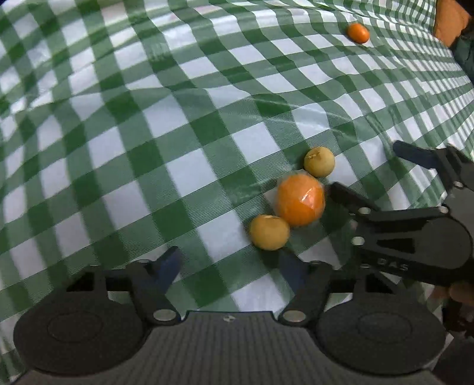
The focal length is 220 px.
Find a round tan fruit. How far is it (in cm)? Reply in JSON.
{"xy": [269, 232], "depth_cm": 14.9}
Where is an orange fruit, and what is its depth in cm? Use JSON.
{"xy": [300, 197], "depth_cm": 14.4}
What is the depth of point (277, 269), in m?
0.160
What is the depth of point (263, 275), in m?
0.159
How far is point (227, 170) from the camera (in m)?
0.176
